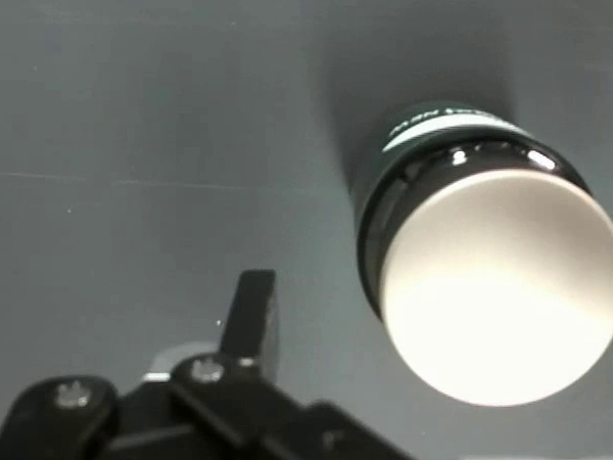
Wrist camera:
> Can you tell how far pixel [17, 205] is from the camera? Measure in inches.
Somewhere near 11.1 inches.
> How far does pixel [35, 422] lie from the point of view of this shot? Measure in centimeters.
Approximately 10.3 centimeters.
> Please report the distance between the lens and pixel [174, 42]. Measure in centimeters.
26.4 centimeters, roughly.
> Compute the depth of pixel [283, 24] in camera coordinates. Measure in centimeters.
26.1 centimeters from the camera.
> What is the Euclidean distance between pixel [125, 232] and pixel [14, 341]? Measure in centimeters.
I get 6.4 centimeters.
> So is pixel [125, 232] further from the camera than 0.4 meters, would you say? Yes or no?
No.
